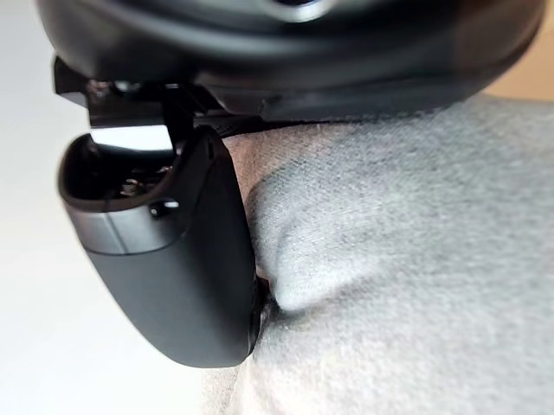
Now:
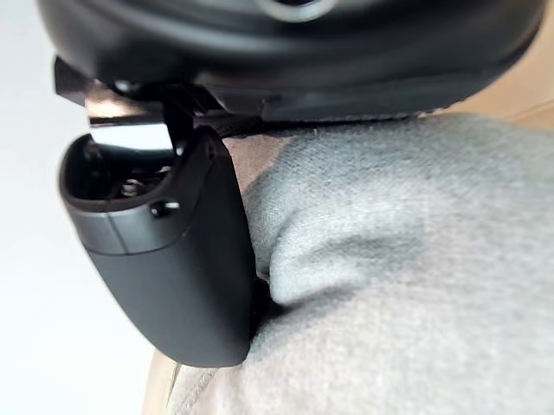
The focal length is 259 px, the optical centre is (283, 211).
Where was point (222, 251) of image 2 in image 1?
on the gripper
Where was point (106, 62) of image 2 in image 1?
on the gripper
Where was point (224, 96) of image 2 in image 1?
on the gripper
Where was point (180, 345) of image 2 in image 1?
on the gripper
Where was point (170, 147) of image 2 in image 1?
on the gripper
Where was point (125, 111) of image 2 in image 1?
moved
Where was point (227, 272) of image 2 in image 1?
on the gripper
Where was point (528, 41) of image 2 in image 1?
on the gripper
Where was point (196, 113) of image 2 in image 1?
on the gripper
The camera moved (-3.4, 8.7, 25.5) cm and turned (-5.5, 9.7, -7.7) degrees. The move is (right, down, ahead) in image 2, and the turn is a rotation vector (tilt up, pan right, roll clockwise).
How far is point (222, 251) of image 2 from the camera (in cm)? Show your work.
Same point in image 1: it moves with the camera, so can't triangulate
Depth by eye ≈ 6.4 cm
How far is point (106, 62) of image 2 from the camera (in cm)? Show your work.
Same point in image 1: it moves with the camera, so can't triangulate
Depth by eye ≈ 4.6 cm
